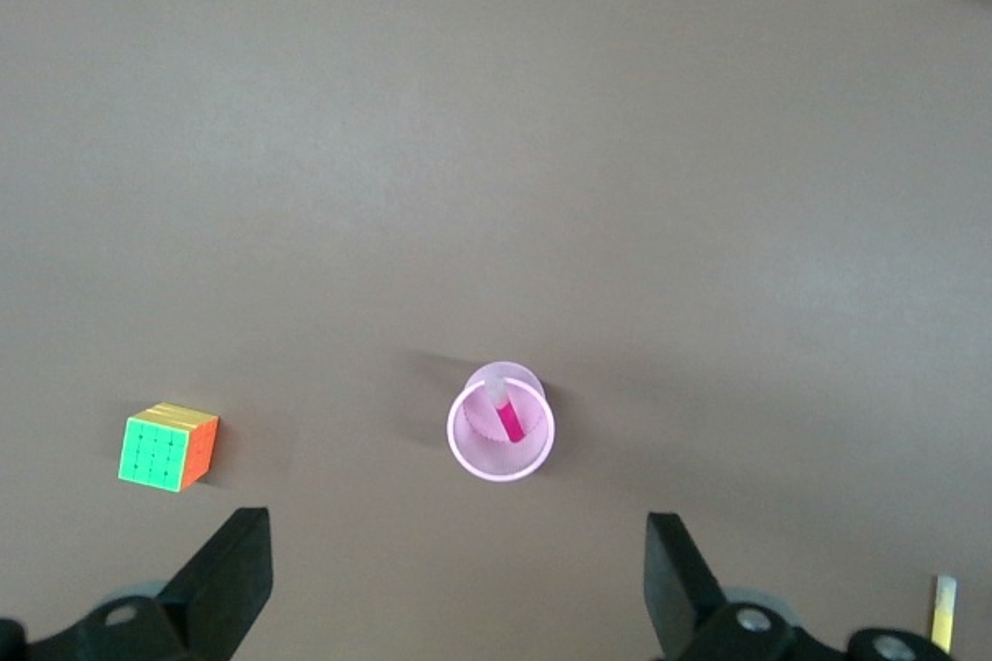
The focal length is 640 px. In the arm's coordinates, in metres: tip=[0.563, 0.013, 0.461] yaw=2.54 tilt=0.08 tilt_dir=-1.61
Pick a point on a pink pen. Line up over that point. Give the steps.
Pink pen: at (496, 390)
Going straight down, the gripper lands at: (507, 375)
Gap right in the picture: about -0.010 m
Gap up in the picture: about -0.014 m
Picture right, in the arm's axes = (cos(yaw), sin(yaw)) = (cos(2.54), sin(2.54)) = (-0.824, 0.566)
Picture up, in the arm's axes = (-sin(yaw), cos(yaw)) = (-0.566, -0.824)
Move = gap right * picture right + gap up * picture up = -0.010 * (-0.824, 0.566) + (-0.014) * (-0.566, -0.824) = (0.016, 0.006) m
Goal = tip + move = (0.563, 0.013) + (0.016, 0.006) = (0.579, 0.019) m
Length of the move = sqrt(0.016^2 + 0.006^2) = 0.017 m
Lined up to begin with (within 0.02 m)? 0.017 < 0.02, so yes
